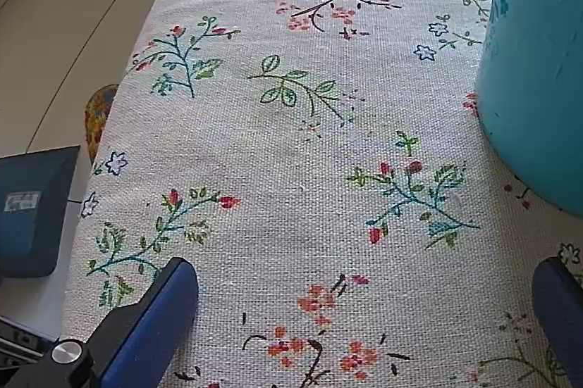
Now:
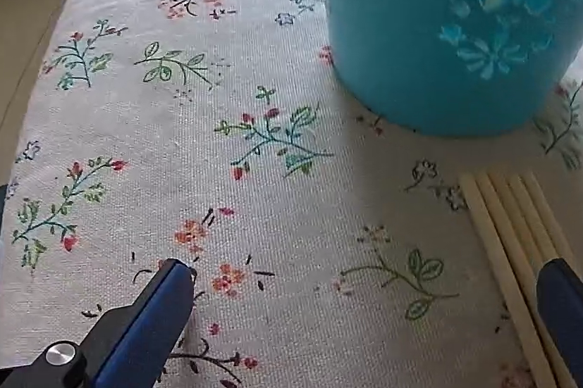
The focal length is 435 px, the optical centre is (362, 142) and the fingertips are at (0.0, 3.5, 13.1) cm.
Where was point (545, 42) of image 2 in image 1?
out of view
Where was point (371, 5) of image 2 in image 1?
[565, 81]
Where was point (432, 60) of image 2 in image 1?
out of view
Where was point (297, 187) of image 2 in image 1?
[440, 261]
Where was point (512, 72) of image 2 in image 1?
out of view
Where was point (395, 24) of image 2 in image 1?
out of view
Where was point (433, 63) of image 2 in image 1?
out of view
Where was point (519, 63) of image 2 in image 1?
out of view
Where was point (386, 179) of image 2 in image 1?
[530, 260]
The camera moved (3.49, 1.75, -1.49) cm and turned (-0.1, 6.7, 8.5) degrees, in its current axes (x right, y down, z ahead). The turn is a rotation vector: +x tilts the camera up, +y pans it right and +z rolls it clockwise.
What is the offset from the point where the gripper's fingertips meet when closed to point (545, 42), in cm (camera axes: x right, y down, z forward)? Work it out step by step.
Match in image 1: out of view, so can't triangulate
Depth by eye ≈ 11.7 cm
Right of the camera ≈ 5.3 cm
Down from the camera ≈ -2.9 cm
Offset = (right, down, depth) − fingertips = (5.3, -2.9, 11.7) − (0.0, 3.5, 13.1) = (5.3, -6.4, -1.4) cm
Is that point where the fingertips would close? no
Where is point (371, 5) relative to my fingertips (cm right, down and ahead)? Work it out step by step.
Match in image 1: (565, 81)
Lens distortion: too large to triangulate
Depth by eye ≈ 12.1 cm
Right of the camera = (x − centre x) × depth ÷ focal length = (371 − 362) × 12.1 ÷ 435 = 0.3 cm
Down from the camera = (y − centre y) × depth ÷ focal length = (5 − 142) × 12.1 ÷ 435 = -3.8 cm
Offset = (right, down, depth) − fingertips = (0.3, -3.8, 12.1) − (0.0, 3.5, 13.1) = (0.3, -7.3, -1.0) cm
Is that point where the fingertips would close? no
